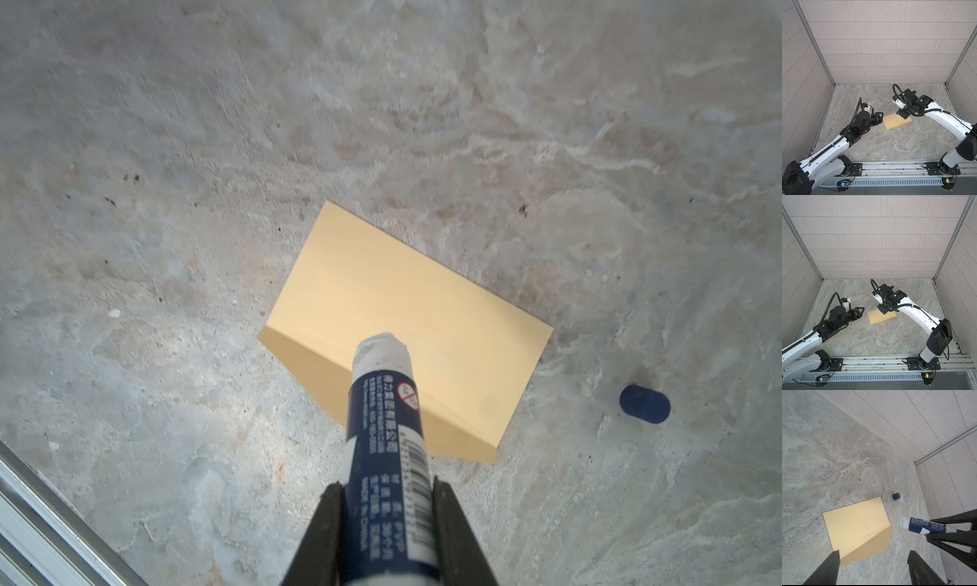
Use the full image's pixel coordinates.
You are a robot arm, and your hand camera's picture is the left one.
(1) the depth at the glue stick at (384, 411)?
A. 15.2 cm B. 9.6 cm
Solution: B
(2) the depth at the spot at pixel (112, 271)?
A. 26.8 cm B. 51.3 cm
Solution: A
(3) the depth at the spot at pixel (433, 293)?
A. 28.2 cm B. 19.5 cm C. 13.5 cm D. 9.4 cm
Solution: A
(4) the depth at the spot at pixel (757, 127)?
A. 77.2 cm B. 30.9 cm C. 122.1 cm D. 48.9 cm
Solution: B
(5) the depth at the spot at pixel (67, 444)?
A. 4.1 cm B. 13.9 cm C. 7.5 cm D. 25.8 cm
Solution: D
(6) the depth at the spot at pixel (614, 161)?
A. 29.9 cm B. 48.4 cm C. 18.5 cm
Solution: A
